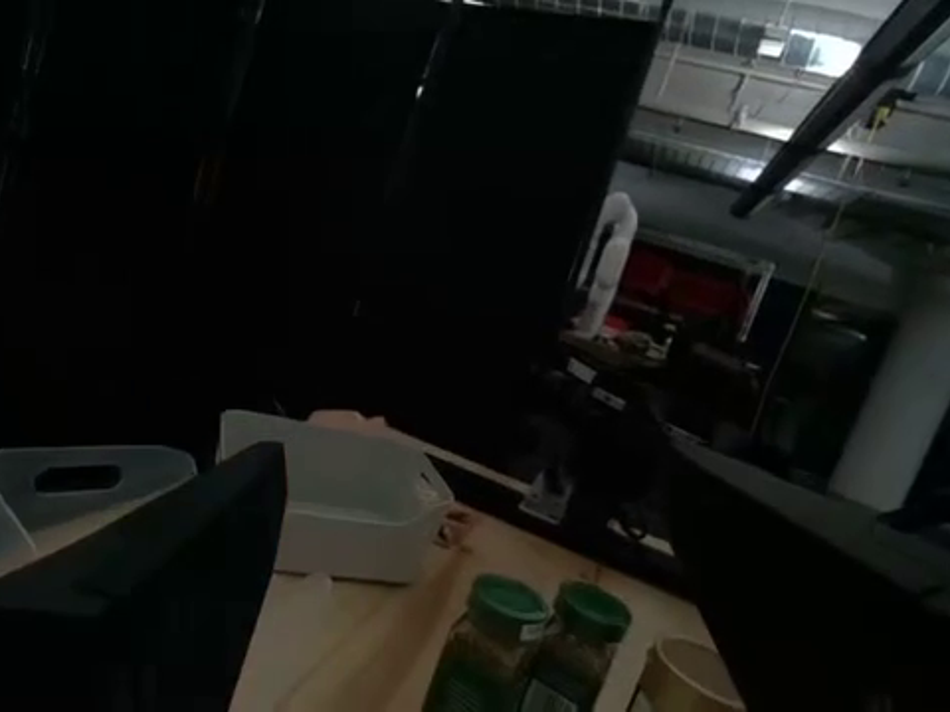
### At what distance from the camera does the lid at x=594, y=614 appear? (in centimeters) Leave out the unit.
36.7

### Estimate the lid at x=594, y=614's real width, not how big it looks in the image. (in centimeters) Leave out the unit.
4.1

